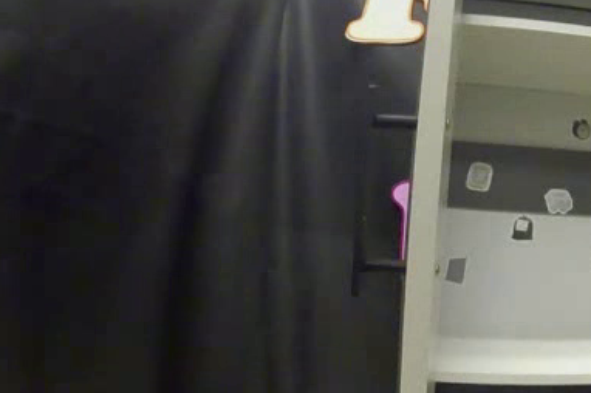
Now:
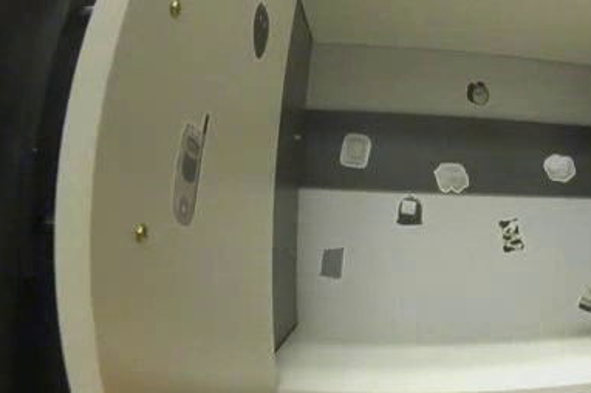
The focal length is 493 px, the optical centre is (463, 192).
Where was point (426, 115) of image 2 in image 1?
[538, 147]
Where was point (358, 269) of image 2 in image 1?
[476, 276]
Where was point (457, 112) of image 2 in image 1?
[564, 145]
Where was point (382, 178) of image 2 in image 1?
[501, 200]
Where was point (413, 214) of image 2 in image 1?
[525, 231]
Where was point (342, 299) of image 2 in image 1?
[463, 300]
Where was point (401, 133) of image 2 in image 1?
[518, 163]
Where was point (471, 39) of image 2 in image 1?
[579, 85]
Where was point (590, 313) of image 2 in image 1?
out of view
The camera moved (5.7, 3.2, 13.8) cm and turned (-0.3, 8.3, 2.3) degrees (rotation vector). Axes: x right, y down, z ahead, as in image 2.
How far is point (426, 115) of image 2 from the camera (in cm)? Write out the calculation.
Match in image 1: (538, 147)
Lens distortion: too large to triangulate
Depth by eye ≈ 67.2 cm
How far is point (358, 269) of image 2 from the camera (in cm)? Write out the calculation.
Match in image 1: (476, 276)
Lens distortion: too large to triangulate
Depth by eye ≈ 64.7 cm
